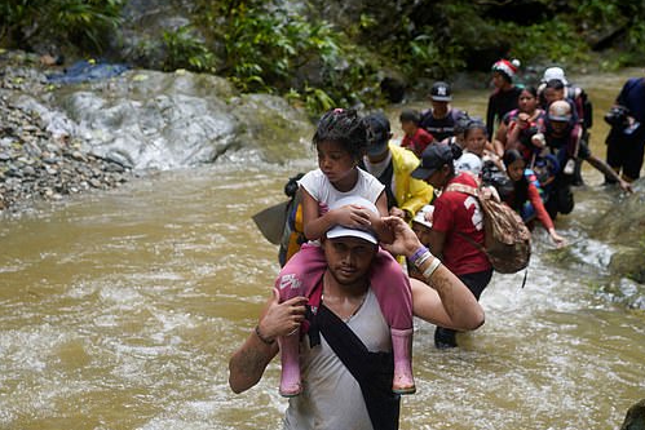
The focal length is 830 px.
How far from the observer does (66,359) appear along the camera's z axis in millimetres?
6047

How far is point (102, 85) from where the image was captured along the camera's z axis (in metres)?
12.8

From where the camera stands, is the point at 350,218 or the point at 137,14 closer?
the point at 350,218

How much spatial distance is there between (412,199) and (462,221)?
0.38 m

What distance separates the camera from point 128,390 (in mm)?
5628

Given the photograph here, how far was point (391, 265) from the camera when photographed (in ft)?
9.67

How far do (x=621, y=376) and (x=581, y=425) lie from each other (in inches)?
34.2

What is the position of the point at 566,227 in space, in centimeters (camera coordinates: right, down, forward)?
(280, 15, 941)

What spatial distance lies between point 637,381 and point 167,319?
12.2 ft

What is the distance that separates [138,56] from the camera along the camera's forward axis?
1403 cm

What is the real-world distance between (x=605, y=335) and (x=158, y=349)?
358 cm

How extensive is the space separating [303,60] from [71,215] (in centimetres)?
693

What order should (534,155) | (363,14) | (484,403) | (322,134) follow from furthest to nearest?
1. (363,14)
2. (534,155)
3. (484,403)
4. (322,134)

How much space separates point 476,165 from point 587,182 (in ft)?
18.1

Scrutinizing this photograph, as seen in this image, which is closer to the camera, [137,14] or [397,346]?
[397,346]

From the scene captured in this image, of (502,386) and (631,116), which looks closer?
(502,386)

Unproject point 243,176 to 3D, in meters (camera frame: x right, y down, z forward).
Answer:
(-1.10, -0.54, 11.63)

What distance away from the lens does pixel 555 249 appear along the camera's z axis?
28.6 ft

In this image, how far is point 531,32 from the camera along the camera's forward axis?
796 inches

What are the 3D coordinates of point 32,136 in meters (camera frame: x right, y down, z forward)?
(-3.90, -1.06, 11.27)

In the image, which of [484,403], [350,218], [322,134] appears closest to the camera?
[350,218]

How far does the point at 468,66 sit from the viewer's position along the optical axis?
18.5 meters

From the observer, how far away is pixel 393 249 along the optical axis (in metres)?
2.94
